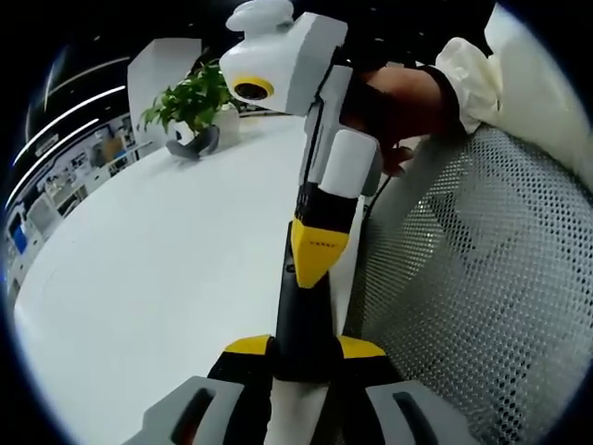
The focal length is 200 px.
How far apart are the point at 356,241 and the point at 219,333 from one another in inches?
6.24

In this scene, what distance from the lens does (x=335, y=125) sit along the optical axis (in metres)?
0.074

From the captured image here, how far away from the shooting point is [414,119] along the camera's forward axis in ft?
0.325

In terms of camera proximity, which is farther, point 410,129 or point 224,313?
point 224,313

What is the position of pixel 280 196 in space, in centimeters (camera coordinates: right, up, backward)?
(-3.8, 6.1, -28.2)

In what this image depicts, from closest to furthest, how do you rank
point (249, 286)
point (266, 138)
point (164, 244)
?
point (249, 286) → point (164, 244) → point (266, 138)

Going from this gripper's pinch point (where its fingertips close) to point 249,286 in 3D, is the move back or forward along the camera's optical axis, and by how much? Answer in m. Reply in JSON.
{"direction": "forward", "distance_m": 0.040}

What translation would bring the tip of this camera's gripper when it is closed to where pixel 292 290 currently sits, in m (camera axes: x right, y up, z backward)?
(-0.008, 0.011, -0.017)

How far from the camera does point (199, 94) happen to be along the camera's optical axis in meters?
0.383

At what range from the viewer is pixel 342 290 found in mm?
160

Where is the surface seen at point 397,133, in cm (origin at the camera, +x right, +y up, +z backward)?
(6.4, 7.3, -11.3)

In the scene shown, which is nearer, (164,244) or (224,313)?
(224,313)

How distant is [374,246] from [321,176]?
0.396 feet

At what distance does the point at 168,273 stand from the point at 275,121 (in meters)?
1.005

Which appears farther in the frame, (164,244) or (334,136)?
(164,244)

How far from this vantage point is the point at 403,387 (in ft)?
0.167

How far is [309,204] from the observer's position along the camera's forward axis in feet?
0.307

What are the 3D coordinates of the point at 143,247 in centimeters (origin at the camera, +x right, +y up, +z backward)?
(-22.3, -1.4, -20.0)

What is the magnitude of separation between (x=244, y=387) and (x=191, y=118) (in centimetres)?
67.3

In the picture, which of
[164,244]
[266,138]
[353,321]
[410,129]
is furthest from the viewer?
[266,138]

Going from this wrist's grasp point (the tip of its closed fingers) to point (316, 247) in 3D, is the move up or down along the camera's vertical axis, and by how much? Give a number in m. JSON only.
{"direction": "up", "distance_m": 0.045}

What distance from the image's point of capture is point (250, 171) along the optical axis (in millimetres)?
361

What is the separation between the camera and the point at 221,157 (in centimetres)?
46.1

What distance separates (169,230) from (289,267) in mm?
195

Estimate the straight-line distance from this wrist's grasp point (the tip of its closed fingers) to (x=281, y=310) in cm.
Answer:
1.6

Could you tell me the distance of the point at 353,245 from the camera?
0.654 ft

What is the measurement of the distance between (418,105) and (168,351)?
257mm
